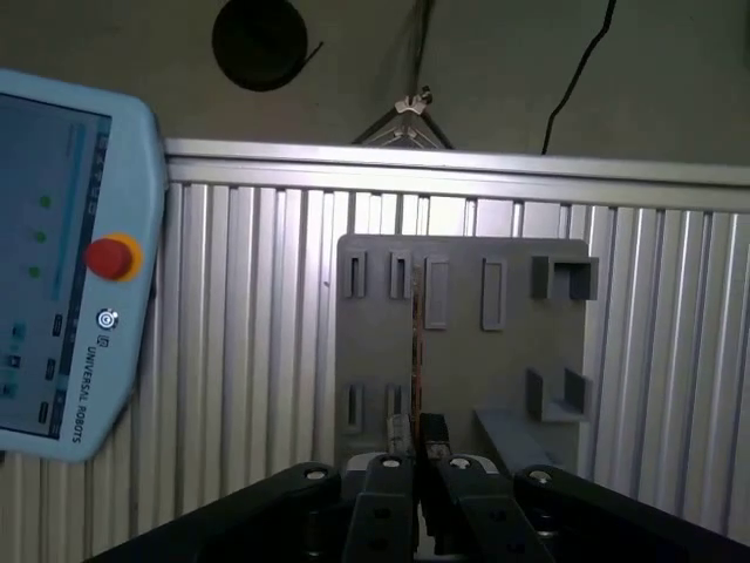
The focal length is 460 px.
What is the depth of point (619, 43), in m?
1.184
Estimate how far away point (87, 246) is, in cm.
35.8
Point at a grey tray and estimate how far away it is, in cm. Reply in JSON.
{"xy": [469, 352], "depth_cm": 38.4}
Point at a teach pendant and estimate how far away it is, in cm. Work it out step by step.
Location: (59, 270)
Edges: (83, 87), (83, 460)
Apparent size = 460 - 87 = 373 px
Physical size ~ 29.1 cm
Depth = focal length * physical size / apparent size = 460 * 29.1 / 373 = 35.9 cm
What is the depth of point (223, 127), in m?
1.204
